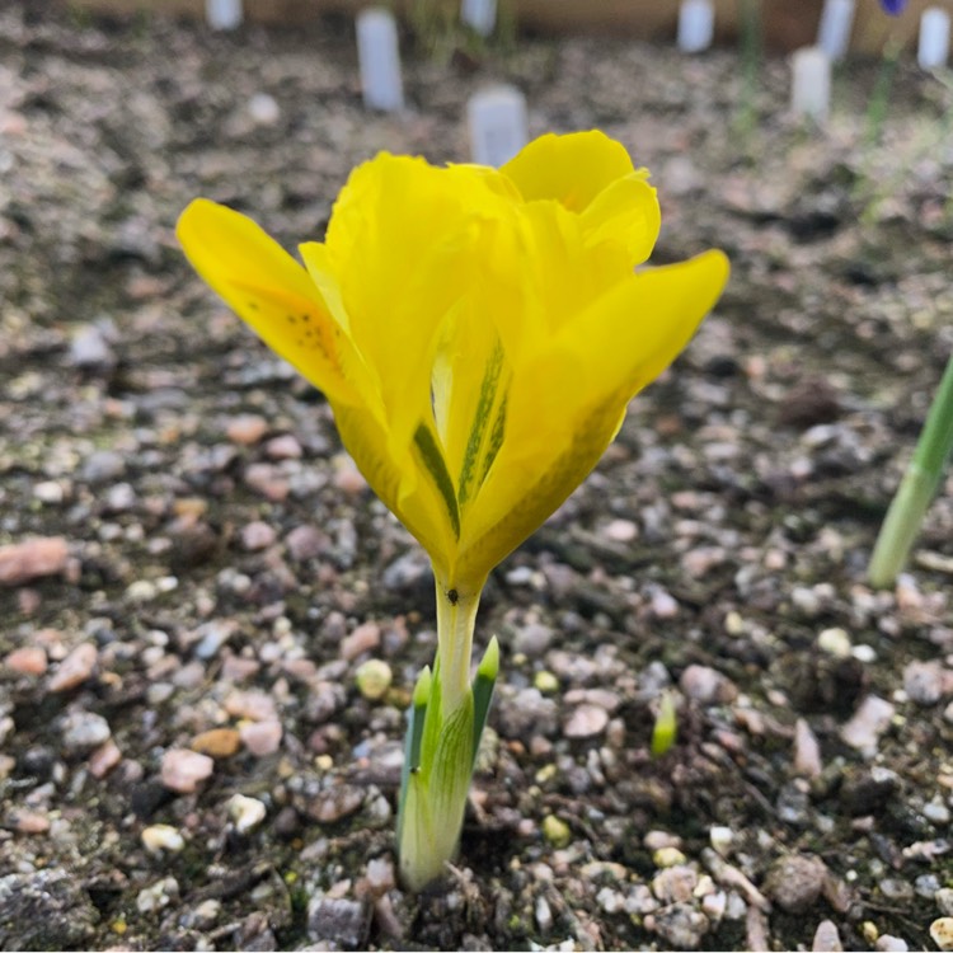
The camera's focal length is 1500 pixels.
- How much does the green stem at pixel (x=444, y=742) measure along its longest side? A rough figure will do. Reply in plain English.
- Measured along its longest side, the green stem at pixel (x=444, y=742) is about 38 mm.
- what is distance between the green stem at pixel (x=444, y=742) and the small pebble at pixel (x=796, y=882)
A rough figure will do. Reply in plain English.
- The vector from the green stem at pixel (x=444, y=742) to the small pebble at pixel (x=796, y=882) has a length of 61 mm.
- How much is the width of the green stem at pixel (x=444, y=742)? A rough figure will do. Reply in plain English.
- The estimated width of the green stem at pixel (x=444, y=742) is 9 mm.
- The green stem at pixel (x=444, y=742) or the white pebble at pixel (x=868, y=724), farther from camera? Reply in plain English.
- Of the pair the green stem at pixel (x=444, y=742) and the white pebble at pixel (x=868, y=724), the one farther out is the white pebble.
